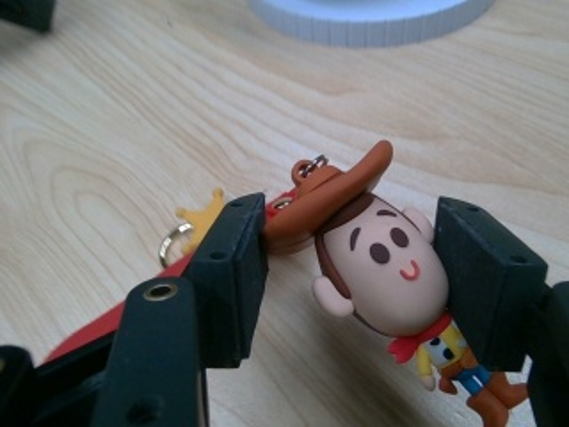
farther object (the surface at 553,378 | the surface at 233,36)	the surface at 233,36
depth to the surface at 27,262	16.2 cm
lens-to-surface at 86,120 distance	20.7 cm
